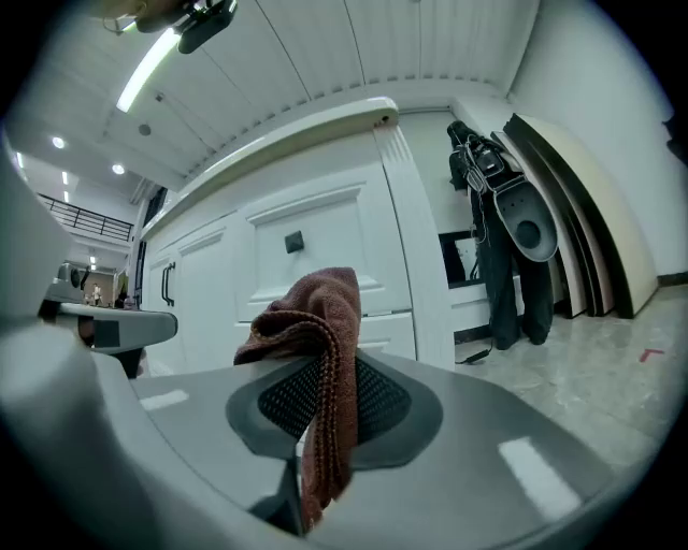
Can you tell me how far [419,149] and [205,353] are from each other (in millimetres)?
1942

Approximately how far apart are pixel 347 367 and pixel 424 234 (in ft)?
0.626

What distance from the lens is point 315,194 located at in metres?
0.248

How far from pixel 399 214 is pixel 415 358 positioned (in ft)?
0.650

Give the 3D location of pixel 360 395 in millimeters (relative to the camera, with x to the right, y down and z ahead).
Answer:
(10, 77, 83)

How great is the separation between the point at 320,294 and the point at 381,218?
163 millimetres

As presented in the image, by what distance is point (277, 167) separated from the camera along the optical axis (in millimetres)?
283

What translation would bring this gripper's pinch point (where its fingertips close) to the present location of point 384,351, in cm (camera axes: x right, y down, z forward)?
(6.1, 5.6, 9.1)

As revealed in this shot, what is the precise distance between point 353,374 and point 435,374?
4.7cm

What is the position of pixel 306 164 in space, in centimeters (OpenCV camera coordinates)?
(-6.8, -19.4, 26.5)

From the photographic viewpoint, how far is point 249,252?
269 mm

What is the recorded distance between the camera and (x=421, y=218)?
0.207m

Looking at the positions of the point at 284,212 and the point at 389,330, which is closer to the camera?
the point at 389,330

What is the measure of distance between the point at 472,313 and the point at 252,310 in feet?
4.305

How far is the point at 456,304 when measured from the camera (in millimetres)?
1011

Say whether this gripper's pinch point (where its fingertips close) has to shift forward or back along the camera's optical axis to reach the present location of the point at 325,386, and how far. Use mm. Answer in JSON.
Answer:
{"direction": "back", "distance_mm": 25}

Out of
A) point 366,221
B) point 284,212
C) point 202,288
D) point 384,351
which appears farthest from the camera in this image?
point 202,288

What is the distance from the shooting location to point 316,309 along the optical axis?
10.2 cm

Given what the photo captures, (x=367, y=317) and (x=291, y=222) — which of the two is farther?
(x=291, y=222)

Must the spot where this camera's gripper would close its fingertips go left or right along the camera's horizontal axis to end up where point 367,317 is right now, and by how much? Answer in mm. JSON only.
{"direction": "right", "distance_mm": 38}

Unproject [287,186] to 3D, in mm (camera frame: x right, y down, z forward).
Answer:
(-102, -152, 268)

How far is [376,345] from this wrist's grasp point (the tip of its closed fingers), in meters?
0.117

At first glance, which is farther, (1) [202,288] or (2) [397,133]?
(1) [202,288]

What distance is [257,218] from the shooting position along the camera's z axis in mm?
271

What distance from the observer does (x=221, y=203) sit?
0.310 m

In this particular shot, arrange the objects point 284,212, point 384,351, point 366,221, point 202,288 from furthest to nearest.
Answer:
point 202,288 → point 284,212 → point 366,221 → point 384,351

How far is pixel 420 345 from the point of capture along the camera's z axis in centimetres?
18.9
